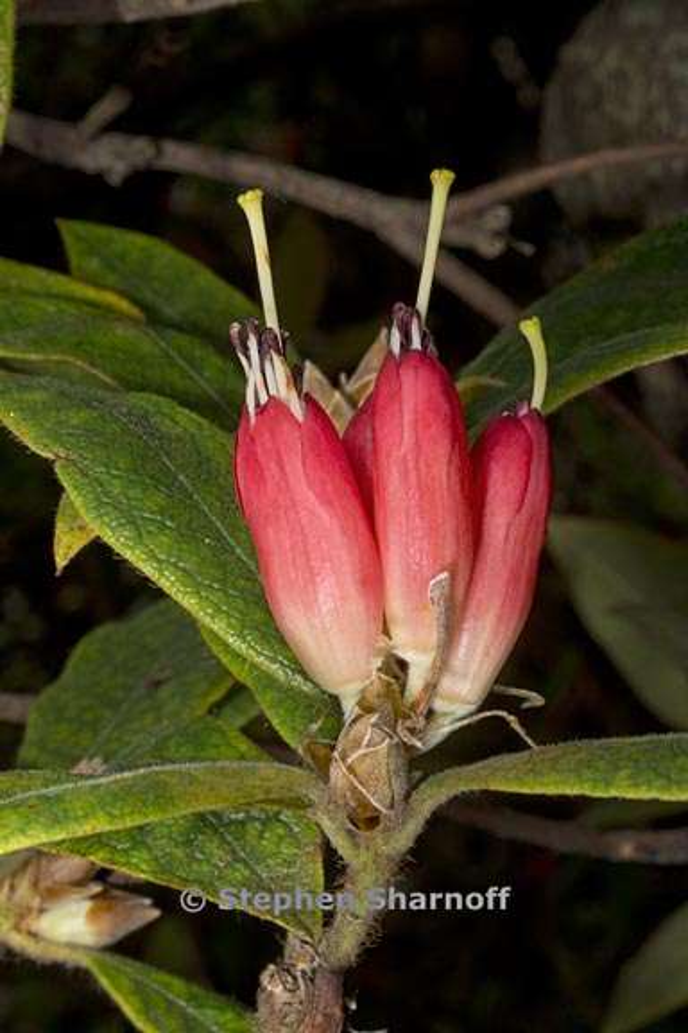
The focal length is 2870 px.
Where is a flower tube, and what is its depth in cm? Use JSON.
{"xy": [303, 515], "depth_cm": 20.2}
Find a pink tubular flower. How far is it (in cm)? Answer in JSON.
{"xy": [414, 488], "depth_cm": 20.1}
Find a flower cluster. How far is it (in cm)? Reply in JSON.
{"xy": [393, 513], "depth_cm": 20.2}
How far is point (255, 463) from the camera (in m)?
0.204
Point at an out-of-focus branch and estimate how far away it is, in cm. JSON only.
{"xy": [255, 173], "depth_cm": 30.9}
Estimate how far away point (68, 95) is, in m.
0.380
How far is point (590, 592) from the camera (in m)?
0.337
